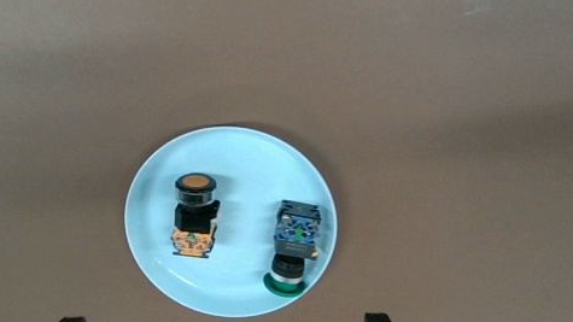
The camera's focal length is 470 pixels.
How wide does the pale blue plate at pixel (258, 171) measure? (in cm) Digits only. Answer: 18.5
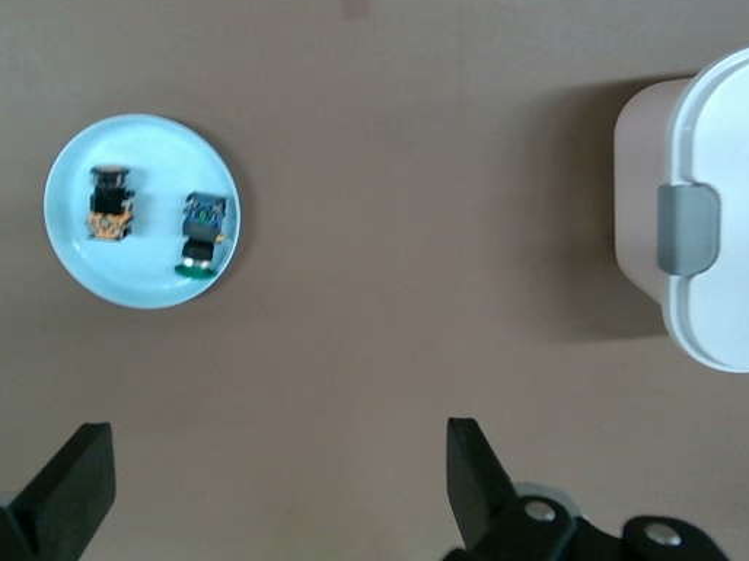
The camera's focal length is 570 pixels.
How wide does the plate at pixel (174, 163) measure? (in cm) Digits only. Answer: 18.5
